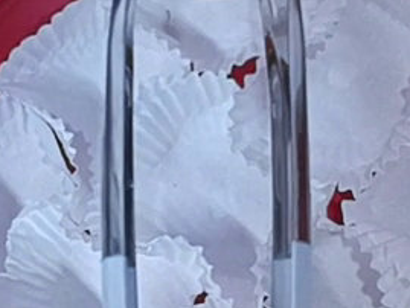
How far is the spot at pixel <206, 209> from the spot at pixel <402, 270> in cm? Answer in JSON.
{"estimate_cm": 6.6}

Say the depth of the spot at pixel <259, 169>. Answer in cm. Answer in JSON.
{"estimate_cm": 16.3}

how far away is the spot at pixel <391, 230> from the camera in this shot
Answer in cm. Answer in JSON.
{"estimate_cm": 15.2}

